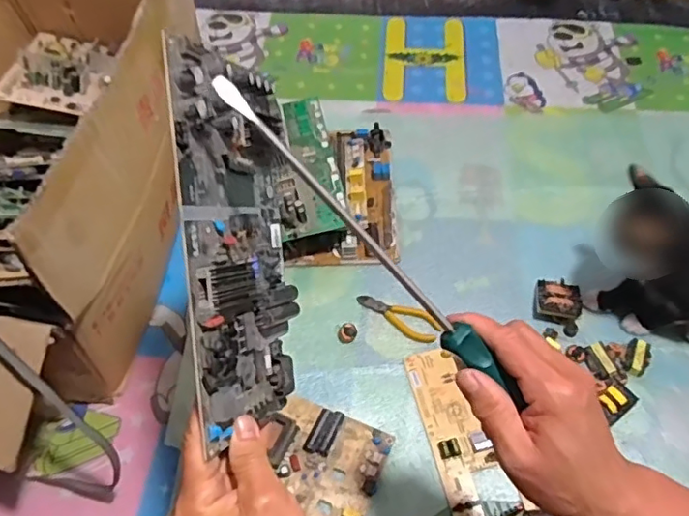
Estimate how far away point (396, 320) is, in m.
0.701
